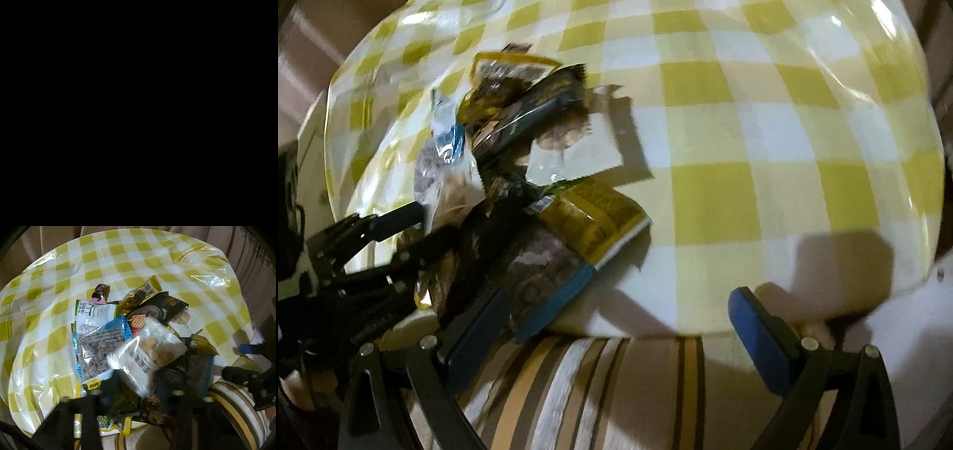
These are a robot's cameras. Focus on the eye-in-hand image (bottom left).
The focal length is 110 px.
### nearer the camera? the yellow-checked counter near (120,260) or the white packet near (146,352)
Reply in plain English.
The white packet is in front.

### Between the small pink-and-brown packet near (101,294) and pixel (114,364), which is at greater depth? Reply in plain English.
The farther one is the small pink-and-brown packet near (101,294).

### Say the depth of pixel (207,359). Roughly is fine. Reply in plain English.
It's 148 millimeters away.

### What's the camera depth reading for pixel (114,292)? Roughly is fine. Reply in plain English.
I'd estimate 242 millimeters.

